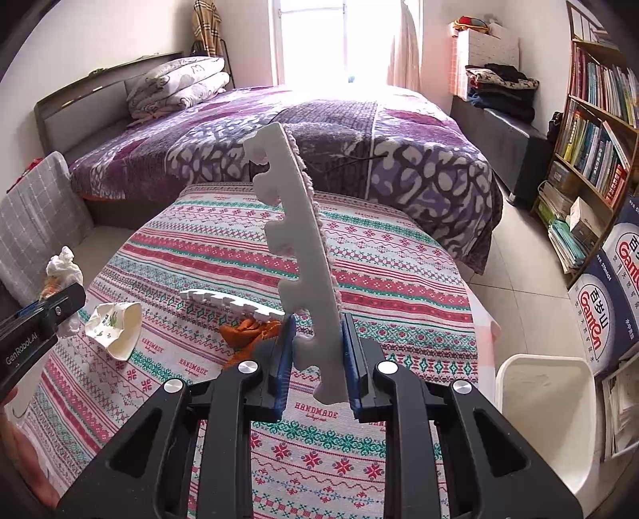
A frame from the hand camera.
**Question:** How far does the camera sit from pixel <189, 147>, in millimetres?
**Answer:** roughly 535 mm

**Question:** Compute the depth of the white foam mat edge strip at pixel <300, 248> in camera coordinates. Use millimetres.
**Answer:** roughly 108 mm

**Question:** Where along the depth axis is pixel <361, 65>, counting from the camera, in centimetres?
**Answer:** roughly 183 cm

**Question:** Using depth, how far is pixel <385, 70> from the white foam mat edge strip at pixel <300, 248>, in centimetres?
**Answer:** roughly 257 cm

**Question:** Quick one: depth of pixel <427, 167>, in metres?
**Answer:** roughly 0.43 m

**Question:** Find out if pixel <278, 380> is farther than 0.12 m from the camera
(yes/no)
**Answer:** no

